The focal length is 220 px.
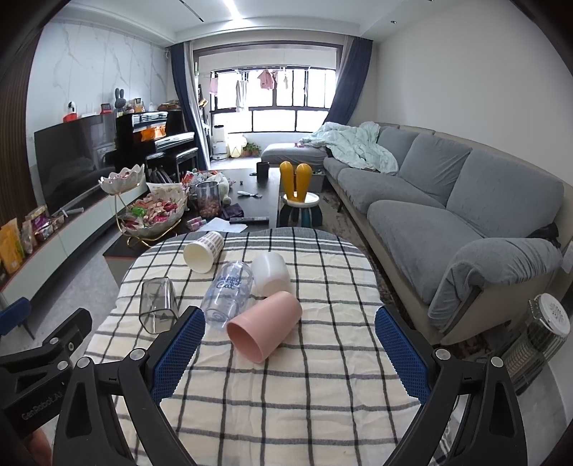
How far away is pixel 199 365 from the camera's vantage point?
28.6 cm

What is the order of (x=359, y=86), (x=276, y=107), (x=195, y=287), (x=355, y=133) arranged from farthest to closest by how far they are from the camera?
(x=276, y=107) > (x=359, y=86) > (x=355, y=133) > (x=195, y=287)

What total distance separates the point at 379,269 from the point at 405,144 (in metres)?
1.387

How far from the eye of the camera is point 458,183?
1.099 m

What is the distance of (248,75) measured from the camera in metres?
3.417

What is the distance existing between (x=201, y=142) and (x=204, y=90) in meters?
1.568

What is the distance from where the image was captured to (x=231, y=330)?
31.1 centimetres

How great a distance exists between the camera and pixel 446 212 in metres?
1.103

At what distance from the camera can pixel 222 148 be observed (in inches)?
175.04

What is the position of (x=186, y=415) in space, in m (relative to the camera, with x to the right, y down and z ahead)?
(-0.142, 0.231, 0.212)

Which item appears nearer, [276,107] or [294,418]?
[294,418]

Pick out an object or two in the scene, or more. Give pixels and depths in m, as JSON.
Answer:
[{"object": "pink cup", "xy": [265, 324], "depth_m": 0.293}, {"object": "table", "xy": [287, 394], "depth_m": 0.259}]

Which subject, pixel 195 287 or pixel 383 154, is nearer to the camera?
pixel 195 287

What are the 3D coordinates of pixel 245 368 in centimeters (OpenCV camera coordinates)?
(-6.6, 18.3, 29.3)

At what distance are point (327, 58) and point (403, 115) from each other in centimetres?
227.2

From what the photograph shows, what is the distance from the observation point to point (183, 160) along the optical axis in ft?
8.386

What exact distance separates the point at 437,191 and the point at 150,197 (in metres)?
1.770

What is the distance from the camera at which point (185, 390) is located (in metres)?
0.246
